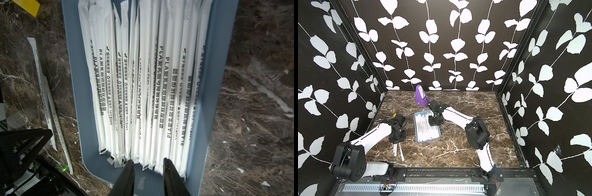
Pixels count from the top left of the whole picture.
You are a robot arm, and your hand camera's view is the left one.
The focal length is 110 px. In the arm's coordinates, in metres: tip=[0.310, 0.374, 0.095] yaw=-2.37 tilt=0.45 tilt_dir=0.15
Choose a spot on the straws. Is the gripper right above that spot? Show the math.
Straws: pixel (145, 84)
Where the gripper would land: (166, 127)
Error right in the image ≈ -0.031 m
Error up in the image ≈ 0.057 m
Image right, in the arm's axes = (cos(yaw), sin(yaw)) = (cos(-2.37), sin(-2.37)) = (-0.717, -0.697)
Image up, in the arm's axes = (-sin(yaw), cos(yaw)) = (0.697, -0.717)
Move = error right * image right + error up * image up = -0.031 * (-0.717, -0.697) + 0.057 * (0.697, -0.717) = (0.062, -0.019) m
Goal = tip + move = (0.310, 0.374) + (0.062, -0.019) = (0.372, 0.355) m
Length of the move = sqrt(0.062^2 + (-0.019)^2) = 0.065 m
Lined up (within 0.02 m)? 0.065 >= 0.02, so no
